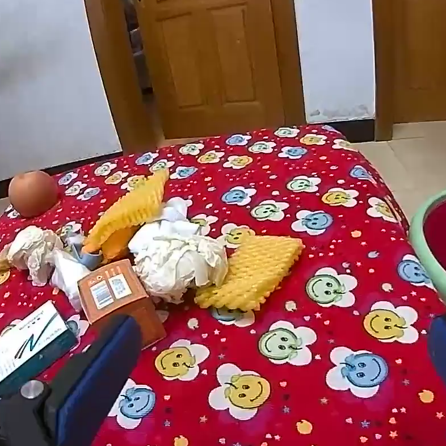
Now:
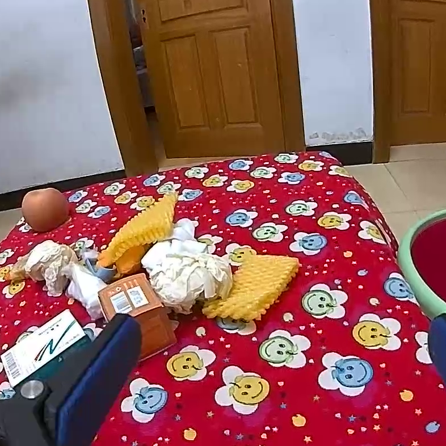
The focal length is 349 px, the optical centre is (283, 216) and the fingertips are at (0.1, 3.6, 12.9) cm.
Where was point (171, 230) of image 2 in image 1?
[160, 210]
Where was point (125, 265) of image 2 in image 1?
[112, 250]
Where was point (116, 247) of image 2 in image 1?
[101, 230]
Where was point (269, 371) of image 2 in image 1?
[269, 369]
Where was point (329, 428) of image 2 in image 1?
[339, 436]
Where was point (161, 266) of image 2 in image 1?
[147, 251]
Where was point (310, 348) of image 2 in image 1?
[316, 341]
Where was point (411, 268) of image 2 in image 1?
[424, 249]
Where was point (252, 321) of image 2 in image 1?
[250, 312]
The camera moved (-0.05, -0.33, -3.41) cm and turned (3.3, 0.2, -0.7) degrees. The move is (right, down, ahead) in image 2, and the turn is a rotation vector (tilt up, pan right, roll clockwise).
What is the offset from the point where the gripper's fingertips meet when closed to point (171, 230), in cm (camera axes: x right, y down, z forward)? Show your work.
In image 1: (160, 210)
Lens distortion: too large to triangulate
Depth by eye ≈ 32.8 cm
Right of the camera ≈ -10.9 cm
Down from the camera ≈ 1.3 cm
From the fingertips = (right, down, depth) - fingertips = (-10.9, 1.3, 32.8) - (0.1, 3.6, 12.9) = (-11.0, -2.3, 19.9) cm
Between the fingers? no
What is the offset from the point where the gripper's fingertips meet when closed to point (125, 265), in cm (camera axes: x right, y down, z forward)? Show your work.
In image 1: (112, 250)
Lens distortion: too large to triangulate
Depth by eye ≈ 32.4 cm
Right of the camera ≈ -15.9 cm
Down from the camera ≈ 4.9 cm
From the fingertips = (right, down, depth) - fingertips = (-15.9, 4.9, 32.4) - (0.1, 3.6, 12.9) = (-16.0, 1.3, 19.5) cm
Between the fingers? no
